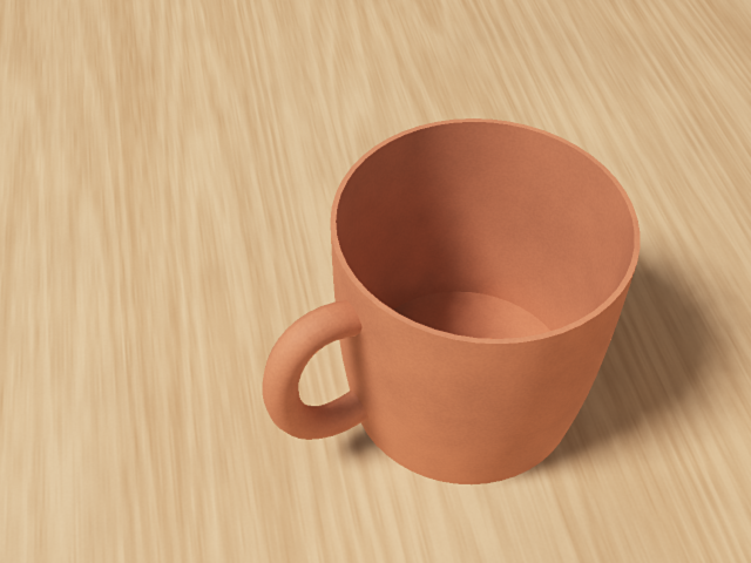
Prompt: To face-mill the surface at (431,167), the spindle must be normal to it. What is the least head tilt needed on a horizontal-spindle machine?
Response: roughly 1 degree

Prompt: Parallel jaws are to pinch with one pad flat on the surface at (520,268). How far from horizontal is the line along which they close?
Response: roughly 6 degrees

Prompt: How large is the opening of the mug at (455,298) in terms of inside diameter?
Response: roughly 8.0 cm

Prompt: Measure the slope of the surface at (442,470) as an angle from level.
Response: roughly 82 degrees

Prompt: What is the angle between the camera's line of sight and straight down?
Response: roughly 40 degrees

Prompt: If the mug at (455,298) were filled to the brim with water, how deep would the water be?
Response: roughly 7.4 cm

